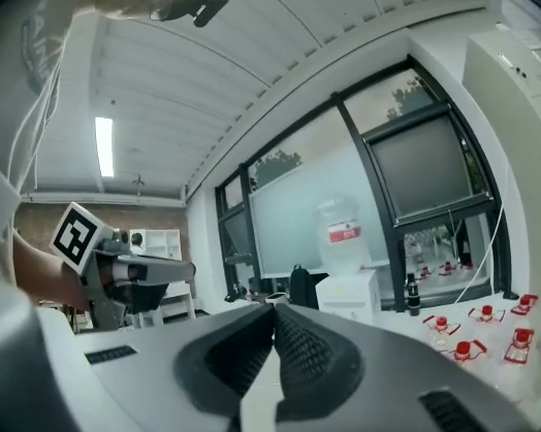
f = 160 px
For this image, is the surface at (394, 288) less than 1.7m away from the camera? yep
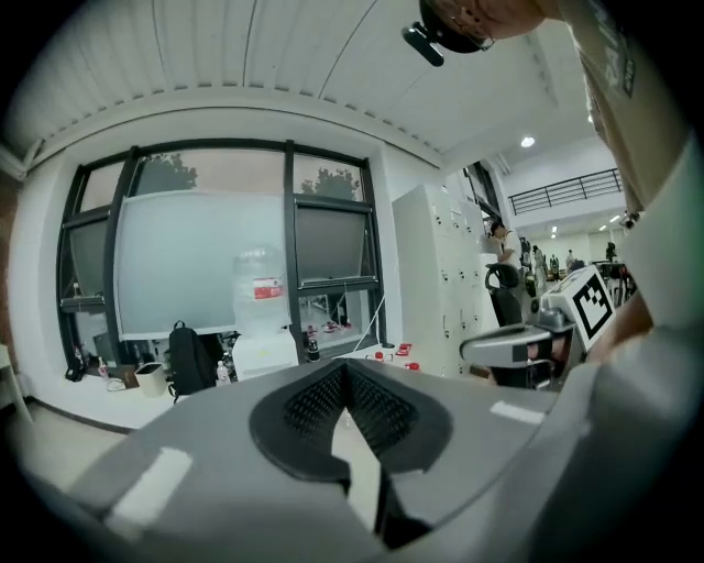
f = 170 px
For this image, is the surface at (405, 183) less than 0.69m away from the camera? nope
